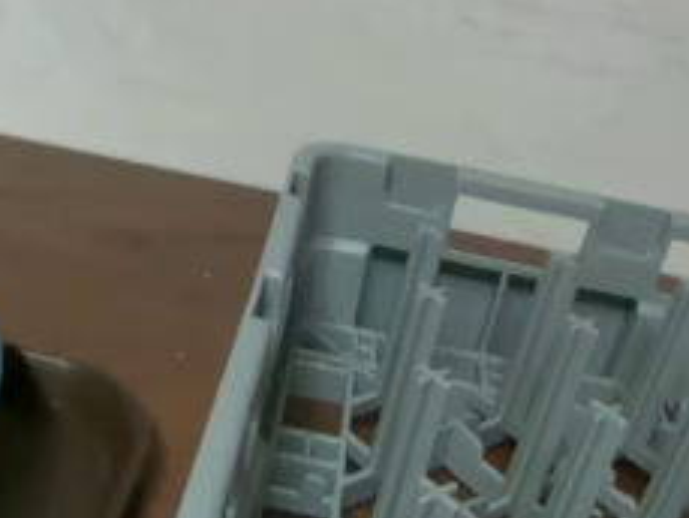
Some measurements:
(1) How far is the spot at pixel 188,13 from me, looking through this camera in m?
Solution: 0.572 m
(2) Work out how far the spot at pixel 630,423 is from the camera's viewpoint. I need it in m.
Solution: 0.414 m
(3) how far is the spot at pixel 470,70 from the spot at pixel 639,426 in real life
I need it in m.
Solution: 0.247 m
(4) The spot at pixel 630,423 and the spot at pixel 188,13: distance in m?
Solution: 0.338 m
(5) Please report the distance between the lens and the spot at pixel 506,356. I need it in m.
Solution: 0.436 m
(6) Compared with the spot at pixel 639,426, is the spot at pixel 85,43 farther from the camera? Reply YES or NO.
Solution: YES
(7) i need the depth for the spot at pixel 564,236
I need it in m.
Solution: 0.618 m
